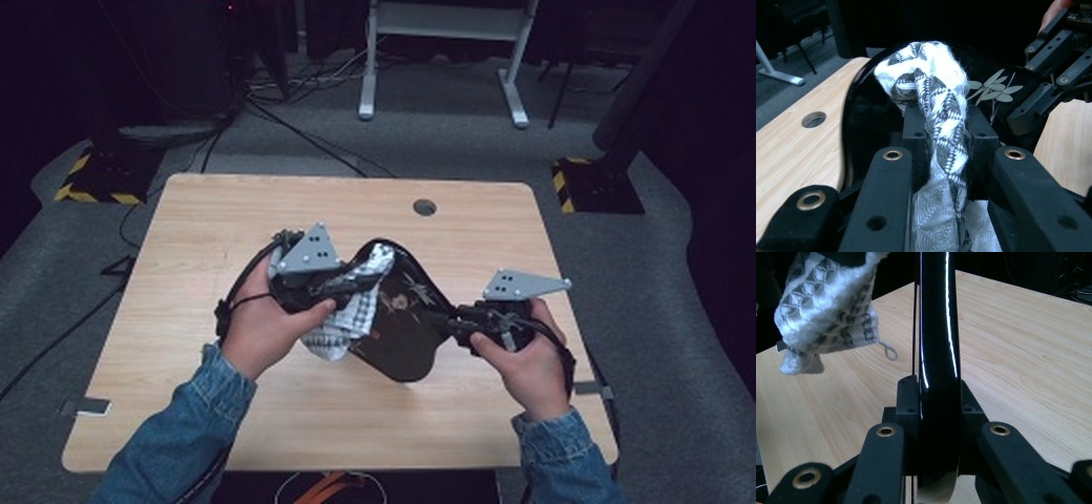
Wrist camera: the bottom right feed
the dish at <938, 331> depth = 8.1 cm
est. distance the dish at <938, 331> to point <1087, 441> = 26.4 cm
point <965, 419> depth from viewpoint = 8.2 cm
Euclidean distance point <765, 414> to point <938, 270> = 38.2 cm
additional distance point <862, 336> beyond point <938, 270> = 8.4 cm
